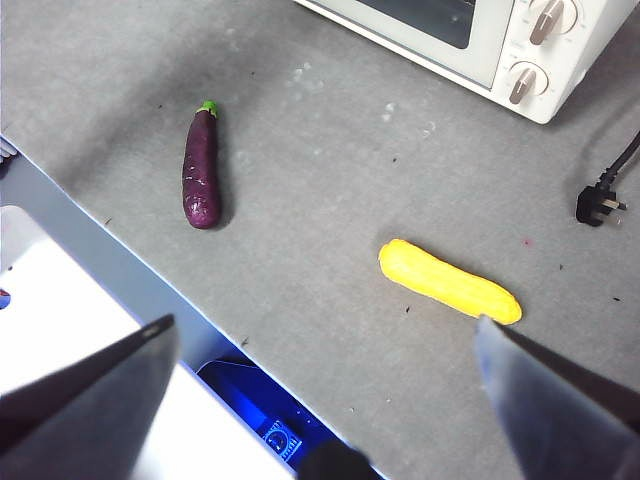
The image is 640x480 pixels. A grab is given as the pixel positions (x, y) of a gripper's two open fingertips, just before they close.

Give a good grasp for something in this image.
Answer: [[432, 313], [456, 264]]

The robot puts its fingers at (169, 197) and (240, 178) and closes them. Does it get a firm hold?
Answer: Yes

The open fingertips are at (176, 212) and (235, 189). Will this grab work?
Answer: Yes

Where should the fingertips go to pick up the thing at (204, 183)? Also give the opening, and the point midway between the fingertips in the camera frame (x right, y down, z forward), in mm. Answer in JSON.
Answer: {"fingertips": [[178, 196], [230, 168]], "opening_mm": 64, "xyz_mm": [-136, -62, 498]}

